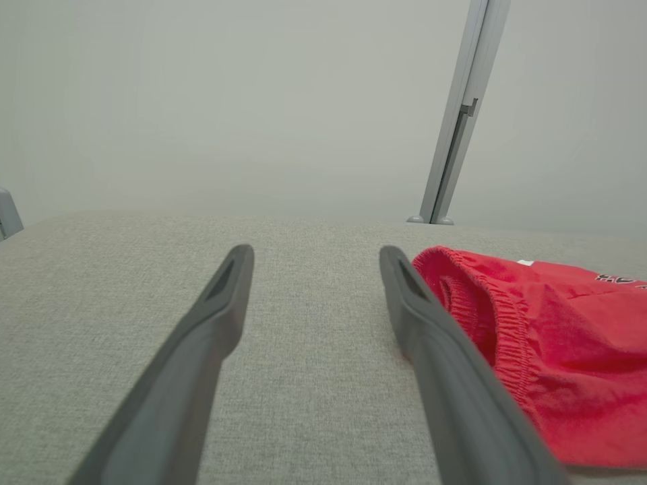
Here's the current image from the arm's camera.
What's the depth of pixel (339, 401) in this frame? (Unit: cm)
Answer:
21
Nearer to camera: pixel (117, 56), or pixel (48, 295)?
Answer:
pixel (48, 295)
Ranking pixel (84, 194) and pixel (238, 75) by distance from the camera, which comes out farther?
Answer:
pixel (84, 194)
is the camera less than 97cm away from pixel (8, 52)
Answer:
Yes.
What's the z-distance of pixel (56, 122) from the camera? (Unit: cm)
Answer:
69
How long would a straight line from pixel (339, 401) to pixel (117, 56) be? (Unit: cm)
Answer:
73
